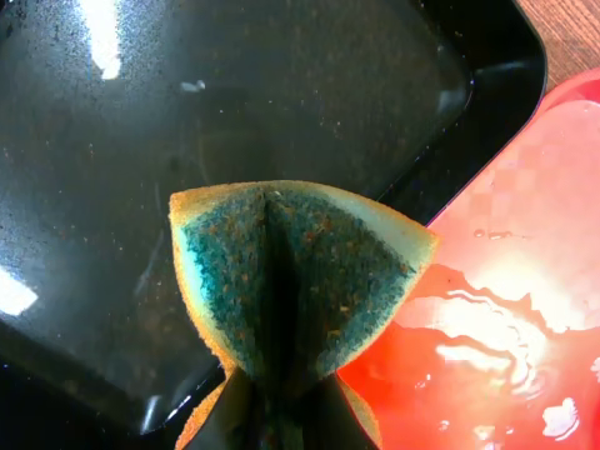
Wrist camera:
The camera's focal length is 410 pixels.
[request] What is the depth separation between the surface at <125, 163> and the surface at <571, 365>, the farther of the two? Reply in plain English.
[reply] Roughly 85 millimeters.
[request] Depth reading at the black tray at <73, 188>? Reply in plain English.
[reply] That's 174 millimeters.
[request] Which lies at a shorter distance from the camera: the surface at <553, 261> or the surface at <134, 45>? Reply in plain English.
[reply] The surface at <134, 45> is the nearer one.
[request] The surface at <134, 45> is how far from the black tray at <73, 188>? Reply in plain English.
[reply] roughly 66 millimeters
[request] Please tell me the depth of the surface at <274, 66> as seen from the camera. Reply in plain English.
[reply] It's 177 millimeters away.
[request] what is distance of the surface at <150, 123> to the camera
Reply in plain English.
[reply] It's about 173 millimeters away.
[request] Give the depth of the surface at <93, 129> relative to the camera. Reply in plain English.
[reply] That's 169 millimeters.
